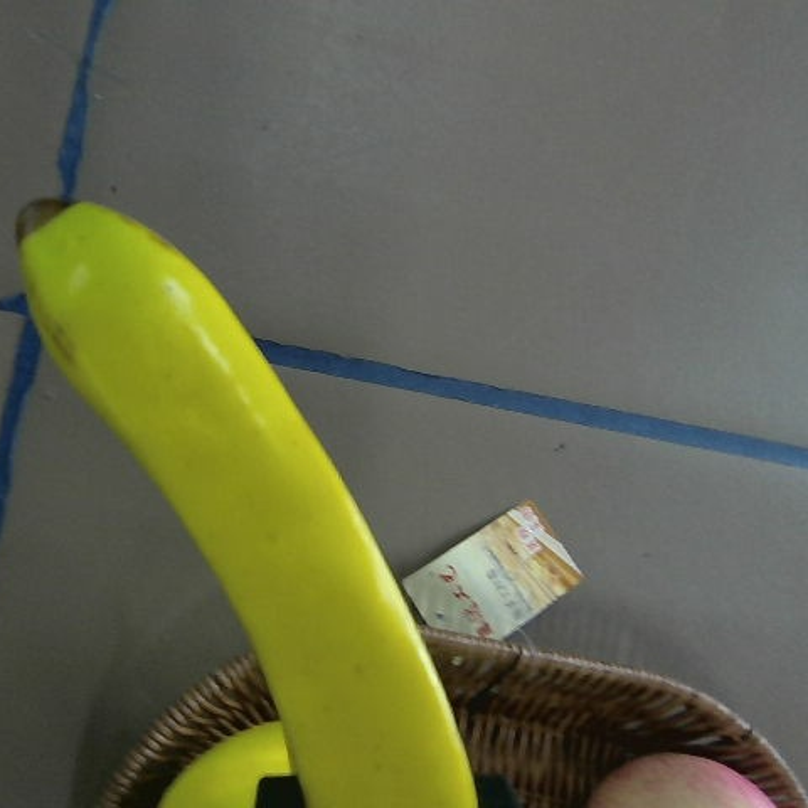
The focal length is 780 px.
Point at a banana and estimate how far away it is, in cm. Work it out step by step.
Position in the image: (132, 320)
Endpoints: (195, 538), (329, 461)
Span in pixels = √((329 - 195)² + (538 - 461)²) = 155 px
Actual span ≈ 2.2 cm
Depth = focal length × actual span / span in pixels = 780 × 2.2 / 155 = 11.1 cm
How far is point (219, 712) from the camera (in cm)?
27.9
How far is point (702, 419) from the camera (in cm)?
37.6
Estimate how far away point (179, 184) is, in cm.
33.5
